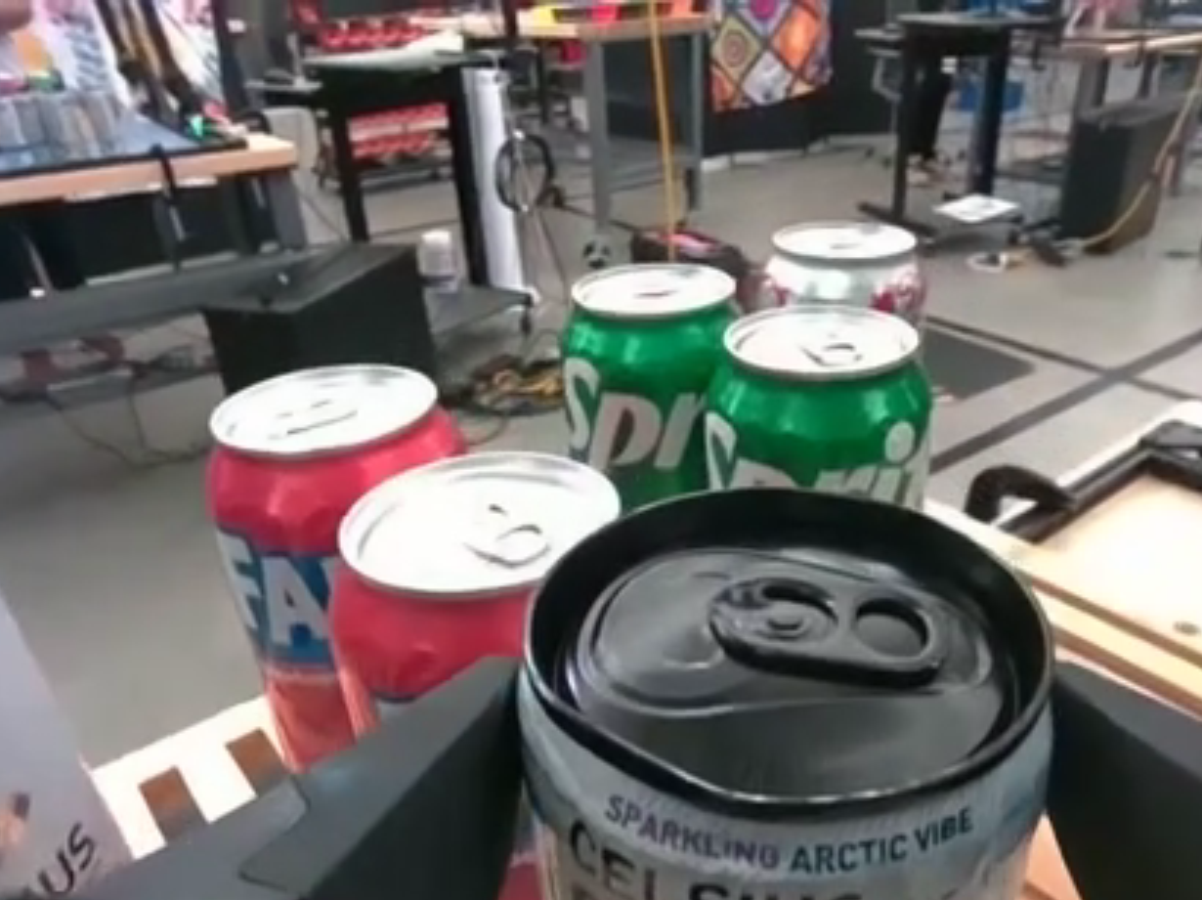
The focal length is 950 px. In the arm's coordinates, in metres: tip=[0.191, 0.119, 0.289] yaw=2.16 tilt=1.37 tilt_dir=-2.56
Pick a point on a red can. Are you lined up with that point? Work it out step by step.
Red can: at (323, 429)
Where the gripper would land if it went straight down: (782, 701)
Offset right in the image ~ -0.097 m
Offset up in the image ~ 0.119 m
Image right, in the arm's axes = (cos(yaw), sin(yaw)) = (cos(2.16), sin(2.16)) = (-0.556, 0.831)
Image up, in the arm's axes = (-sin(yaw), cos(yaw)) = (-0.831, -0.556)
Move = offset right * image right + offset up * image up = -0.097 * (-0.556, 0.831) + 0.119 * (-0.831, -0.556) = (-0.045, -0.147) m
New position = tip + move = (0.191, 0.119) + (-0.045, -0.147) = (0.146, -0.028) m
Distance to move = sqrt((-0.045)**2 + (-0.147)**2) = 0.154 m
Lined up (within 0.02 m)? 0.154 >= 0.02, so no
